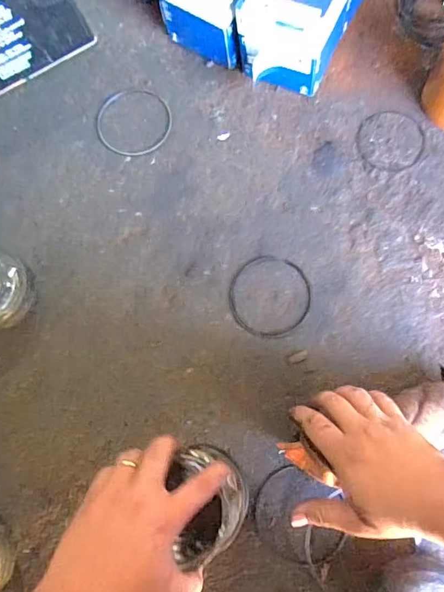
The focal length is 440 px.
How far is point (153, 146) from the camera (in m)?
0.56
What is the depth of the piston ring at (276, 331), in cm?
51.9
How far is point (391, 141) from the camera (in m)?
0.56
